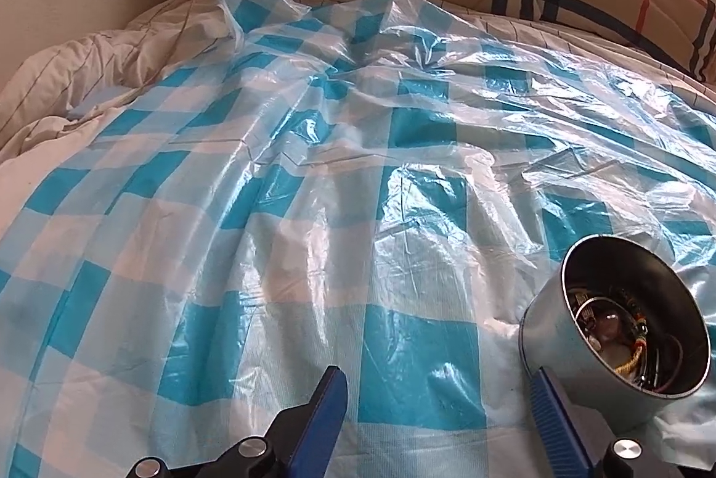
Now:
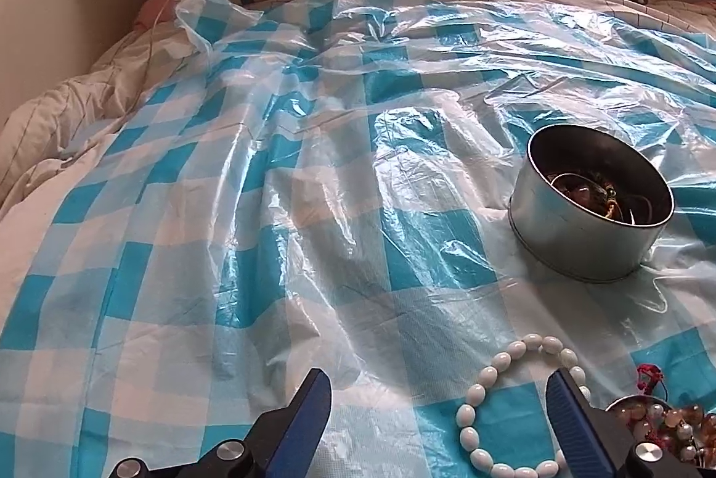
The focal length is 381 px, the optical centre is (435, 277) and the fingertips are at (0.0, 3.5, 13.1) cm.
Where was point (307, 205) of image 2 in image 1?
[284, 275]
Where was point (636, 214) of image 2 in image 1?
[663, 357]
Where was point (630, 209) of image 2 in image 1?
[657, 348]
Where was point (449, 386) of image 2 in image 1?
out of view
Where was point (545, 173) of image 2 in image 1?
[573, 296]
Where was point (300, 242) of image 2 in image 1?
[266, 323]
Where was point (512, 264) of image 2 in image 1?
[509, 403]
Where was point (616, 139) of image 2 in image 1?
[659, 258]
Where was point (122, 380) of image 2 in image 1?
[56, 426]
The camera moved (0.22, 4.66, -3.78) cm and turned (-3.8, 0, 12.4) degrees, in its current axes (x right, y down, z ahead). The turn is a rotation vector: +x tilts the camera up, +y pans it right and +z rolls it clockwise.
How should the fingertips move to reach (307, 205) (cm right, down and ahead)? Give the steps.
In image 1: (284, 275)
Lens distortion: too large to triangulate
Depth by eye ≈ 21.8 cm
Right of the camera ≈ -7.8 cm
Down from the camera ≈ -4.3 cm
Offset = (right, down, depth) - fingertips = (-7.8, -4.3, 21.8) - (0.0, 3.5, 13.1) = (-7.8, -7.8, 8.7) cm
Between the fingers? no
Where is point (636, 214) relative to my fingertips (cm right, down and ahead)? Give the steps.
In image 1: (663, 357)
Lens distortion: too large to triangulate
Depth by eye ≈ 22.6 cm
Right of the camera ≈ 13.4 cm
Down from the camera ≈ -4.2 cm
Offset = (right, down, depth) - fingertips = (13.4, -4.2, 22.6) - (0.0, 3.5, 13.1) = (13.4, -7.7, 9.5) cm
Between the fingers? no
